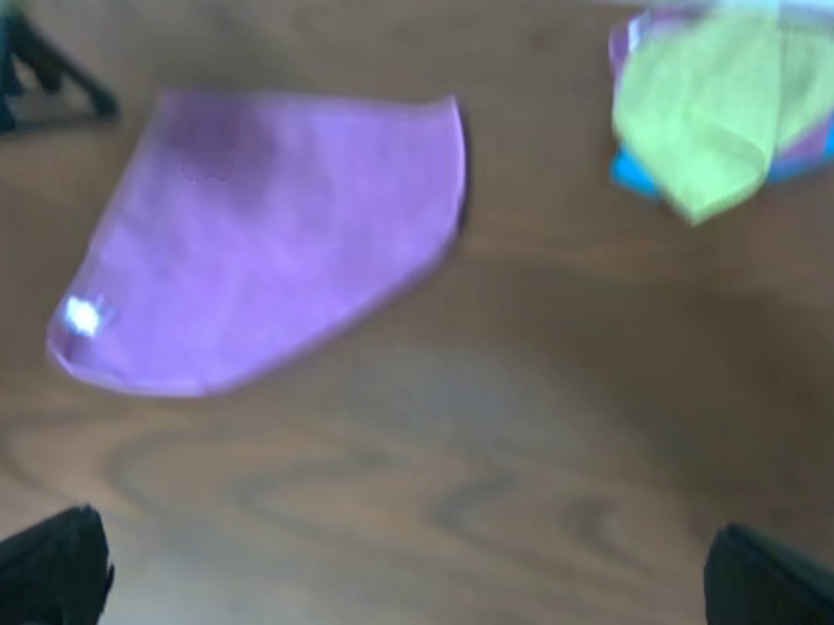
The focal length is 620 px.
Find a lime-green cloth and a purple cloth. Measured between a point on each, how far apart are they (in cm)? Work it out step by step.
Lime-green cloth: pixel (729, 85), depth: about 49.9 cm
Purple cloth: pixel (284, 213), depth: about 53.1 cm
Gap in the image plane: about 38.0 cm
Depth gap = 53.1 - 49.9 = 3.2 cm
Distance = sqrt(gap in the image plane^2 + depth gap^2) = sqrt(38.0^2 + 3.2^2) = 38.1 cm
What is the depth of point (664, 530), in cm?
41.4
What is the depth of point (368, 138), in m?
0.565
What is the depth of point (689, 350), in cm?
46.9
